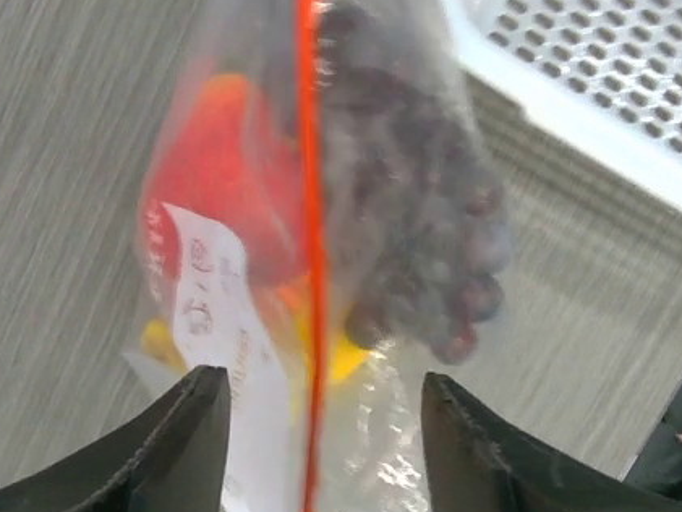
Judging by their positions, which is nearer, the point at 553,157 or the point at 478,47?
the point at 478,47

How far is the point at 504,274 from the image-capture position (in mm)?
347

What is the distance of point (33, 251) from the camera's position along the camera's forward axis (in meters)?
0.336

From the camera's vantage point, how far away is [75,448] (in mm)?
344

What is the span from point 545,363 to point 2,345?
0.298 m

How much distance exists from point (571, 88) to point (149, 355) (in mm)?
263

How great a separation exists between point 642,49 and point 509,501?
1.063 ft

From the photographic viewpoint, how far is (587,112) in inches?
9.43

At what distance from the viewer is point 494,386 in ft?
1.154

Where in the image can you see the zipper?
(313,237)

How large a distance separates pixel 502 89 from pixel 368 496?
0.755 ft

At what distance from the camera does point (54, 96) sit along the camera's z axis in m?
0.332

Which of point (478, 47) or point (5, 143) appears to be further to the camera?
point (5, 143)

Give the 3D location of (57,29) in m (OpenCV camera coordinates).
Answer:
(-0.144, -0.114, 0.330)

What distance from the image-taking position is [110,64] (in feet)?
1.089

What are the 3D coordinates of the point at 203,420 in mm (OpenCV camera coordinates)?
(-25, 30, 114)

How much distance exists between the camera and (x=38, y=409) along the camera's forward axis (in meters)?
0.342

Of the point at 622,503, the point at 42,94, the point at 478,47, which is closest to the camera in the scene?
the point at 622,503
